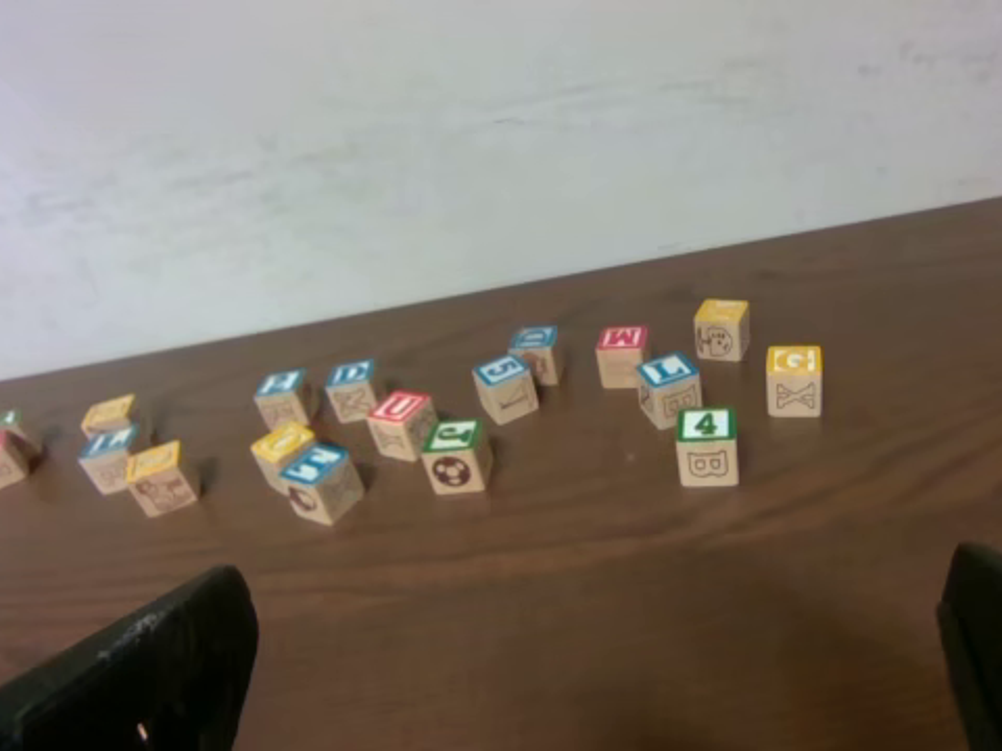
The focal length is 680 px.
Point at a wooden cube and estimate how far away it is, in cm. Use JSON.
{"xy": [723, 313], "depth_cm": 44.7}
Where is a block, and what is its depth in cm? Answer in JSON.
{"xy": [708, 428], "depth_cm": 34.6}
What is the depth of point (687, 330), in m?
0.497
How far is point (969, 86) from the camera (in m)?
0.559
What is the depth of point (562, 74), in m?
0.535
